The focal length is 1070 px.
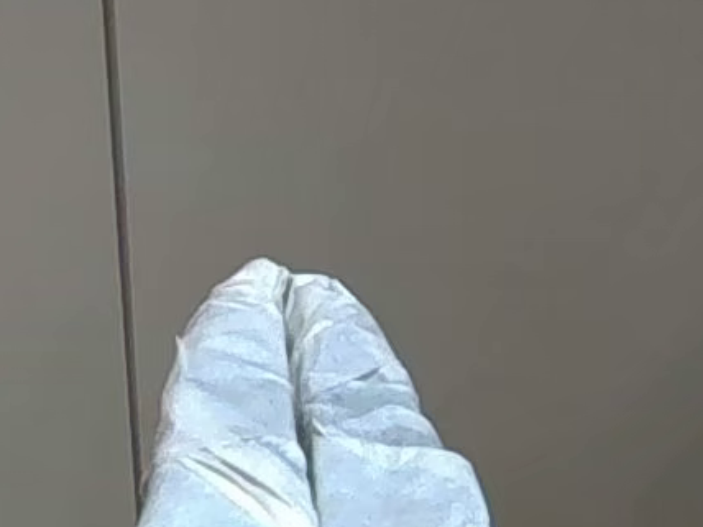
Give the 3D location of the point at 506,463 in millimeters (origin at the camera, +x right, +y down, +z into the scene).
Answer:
(84, 113, 606)

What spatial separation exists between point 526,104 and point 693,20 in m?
0.07

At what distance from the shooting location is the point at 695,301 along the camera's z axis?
0.55 meters

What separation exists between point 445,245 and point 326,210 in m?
0.06

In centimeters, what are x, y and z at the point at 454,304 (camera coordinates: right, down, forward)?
(4.7, 2.1, 53.0)

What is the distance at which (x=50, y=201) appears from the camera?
46.5cm

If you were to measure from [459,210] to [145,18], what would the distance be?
6.50 inches

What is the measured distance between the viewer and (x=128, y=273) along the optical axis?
0.49m

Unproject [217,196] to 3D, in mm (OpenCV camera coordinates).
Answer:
(-61, -29, 475)

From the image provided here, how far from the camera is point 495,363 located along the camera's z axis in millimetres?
558

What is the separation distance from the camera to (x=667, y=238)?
0.52 metres

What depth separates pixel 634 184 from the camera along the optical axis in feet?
1.64

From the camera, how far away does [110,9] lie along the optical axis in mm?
416

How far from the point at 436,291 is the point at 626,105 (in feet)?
0.39

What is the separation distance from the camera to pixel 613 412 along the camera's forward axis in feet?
1.94

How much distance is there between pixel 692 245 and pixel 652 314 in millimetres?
43

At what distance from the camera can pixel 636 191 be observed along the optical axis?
0.50 meters
